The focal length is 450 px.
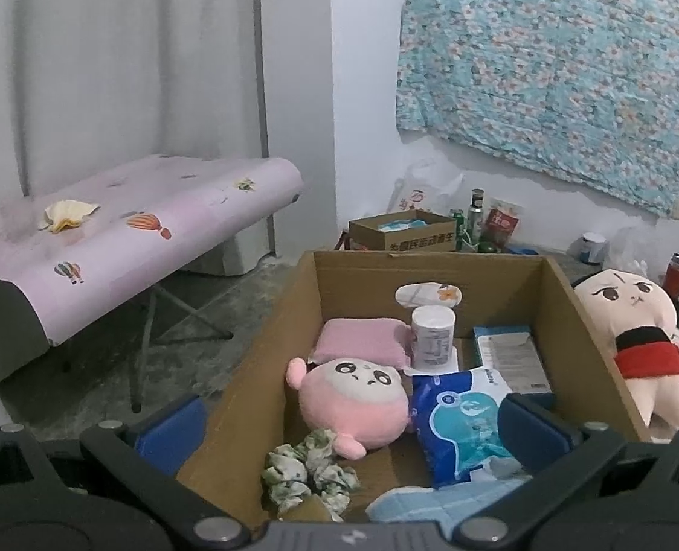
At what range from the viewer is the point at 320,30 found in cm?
127.9

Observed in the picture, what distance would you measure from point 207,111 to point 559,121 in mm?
1275

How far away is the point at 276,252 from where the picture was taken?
1717mm

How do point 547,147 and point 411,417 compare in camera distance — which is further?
point 547,147

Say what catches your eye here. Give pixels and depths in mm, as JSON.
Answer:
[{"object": "open cardboard box", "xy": [252, 394], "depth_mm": 338}, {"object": "white roll", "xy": [431, 334], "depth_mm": 468}, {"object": "pink-covered folding table", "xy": [119, 256], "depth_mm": 694}, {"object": "blue tissue pack", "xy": [460, 422], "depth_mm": 355}, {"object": "green scrunchie", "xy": [309, 476], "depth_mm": 333}, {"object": "pink plush", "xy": [354, 401], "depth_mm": 358}]

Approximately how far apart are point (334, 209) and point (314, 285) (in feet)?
3.319

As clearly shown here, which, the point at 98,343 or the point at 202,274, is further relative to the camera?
the point at 202,274

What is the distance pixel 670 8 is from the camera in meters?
1.097

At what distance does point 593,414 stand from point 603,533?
31.1 cm

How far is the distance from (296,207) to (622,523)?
62.12 inches

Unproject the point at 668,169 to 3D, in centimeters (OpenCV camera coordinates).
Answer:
(125.4, -42.3, 135.0)

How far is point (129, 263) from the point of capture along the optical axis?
2.324 feet

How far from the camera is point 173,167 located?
3.779ft

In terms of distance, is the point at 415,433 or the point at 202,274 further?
the point at 202,274

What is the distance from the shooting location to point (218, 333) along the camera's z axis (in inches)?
50.36

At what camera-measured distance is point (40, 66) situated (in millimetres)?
883

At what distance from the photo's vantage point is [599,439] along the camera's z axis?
80mm

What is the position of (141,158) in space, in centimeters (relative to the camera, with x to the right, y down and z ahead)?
(-61.3, -36.6, 126.8)
